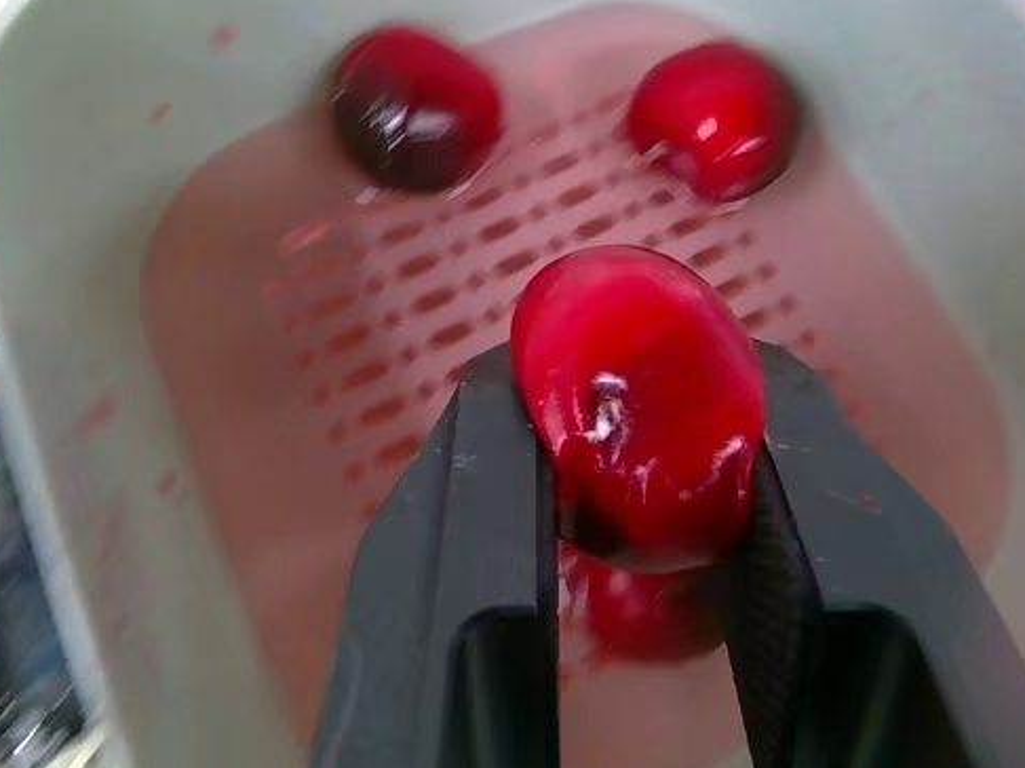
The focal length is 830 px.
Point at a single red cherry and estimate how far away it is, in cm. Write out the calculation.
Location: (640, 382)
Edges: (595, 248), (705, 562)
Size in pixels = √((705 − 595)² + (562 − 248)²) = 333 px
Real size ≈ 3.1 cm
Depth = focal length × real size ÷ size in pixels = 830 × 3.1 ÷ 333 = 7.7 cm
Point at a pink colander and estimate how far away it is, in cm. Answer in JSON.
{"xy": [294, 330], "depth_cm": 15.4}
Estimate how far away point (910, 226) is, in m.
0.161
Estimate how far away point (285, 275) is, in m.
0.156
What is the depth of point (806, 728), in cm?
6.3
